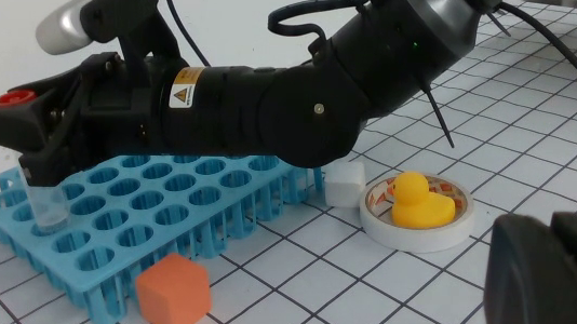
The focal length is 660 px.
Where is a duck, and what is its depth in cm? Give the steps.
Location: (419, 207)
Edge pixels: (394, 200), (453, 200)
Size in the image = 453 - 394 = 59 px
Actual size ≈ 4.7 cm
Distance from the camera = focal length · actual size / size in the image = 660 · 4.7 / 59 = 52.6 cm
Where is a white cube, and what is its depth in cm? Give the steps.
Location: (345, 177)
Edge pixels: (324, 184), (364, 184)
Size in the image = 364 - 324 = 40 px
Actual size ≈ 3.4 cm
Distance from the camera = focal length · actual size / size in the image = 660 · 3.4 / 40 = 56.1 cm
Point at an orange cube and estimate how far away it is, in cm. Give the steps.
Location: (174, 299)
Edge pixels: (145, 317), (204, 268)
Size in the image = √((204 - 145)² + (317 - 268)²) = 77 px
Actual size ≈ 5.2 cm
Distance from the camera = focal length · actual size / size in the image = 660 · 5.2 / 77 = 44.6 cm
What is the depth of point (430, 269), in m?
0.49
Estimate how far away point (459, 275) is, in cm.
47.7
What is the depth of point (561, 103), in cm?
73.8
